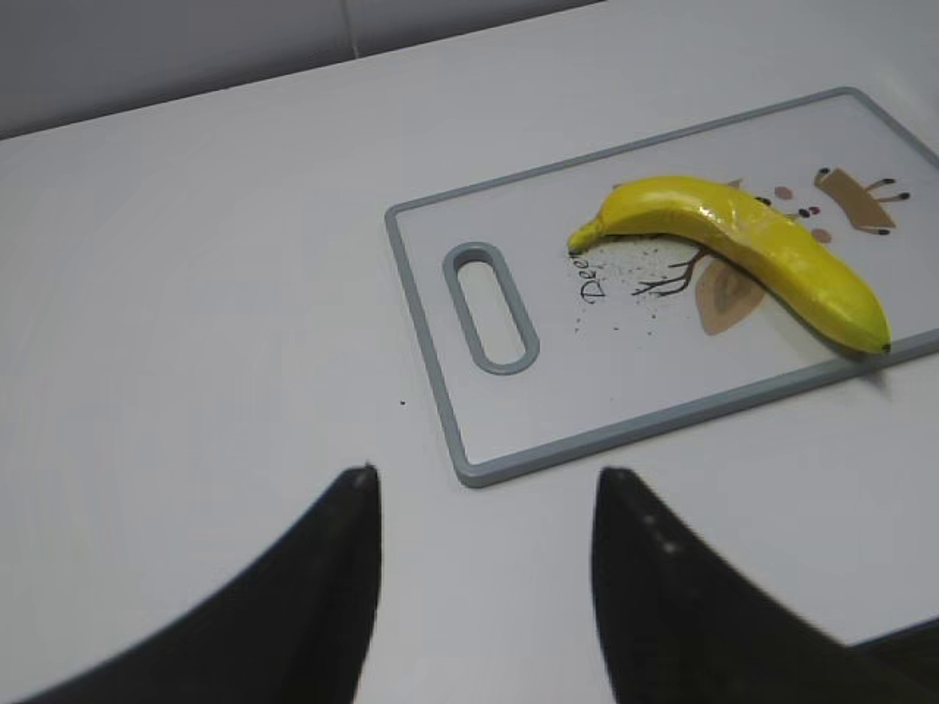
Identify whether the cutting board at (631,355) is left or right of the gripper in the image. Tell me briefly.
Right, no doubt.
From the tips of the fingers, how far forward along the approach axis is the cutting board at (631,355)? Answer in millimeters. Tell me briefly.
269 millimetres from the fingertips.
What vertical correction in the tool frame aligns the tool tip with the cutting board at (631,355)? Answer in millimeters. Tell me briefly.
Move the gripper 80 millimetres down.
